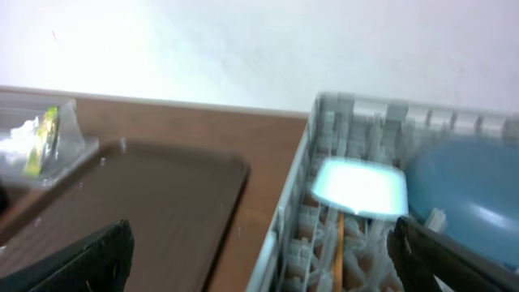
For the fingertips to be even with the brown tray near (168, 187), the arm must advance 295 millimeters.
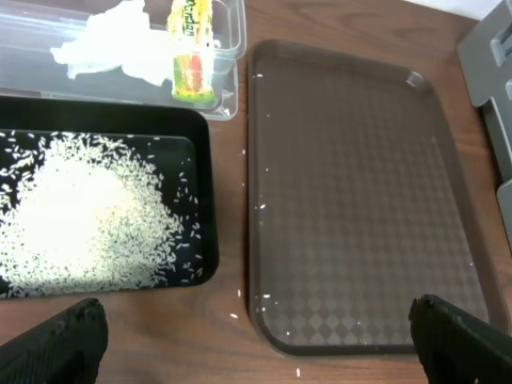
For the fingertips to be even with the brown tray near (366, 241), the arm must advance 260 millimeters.
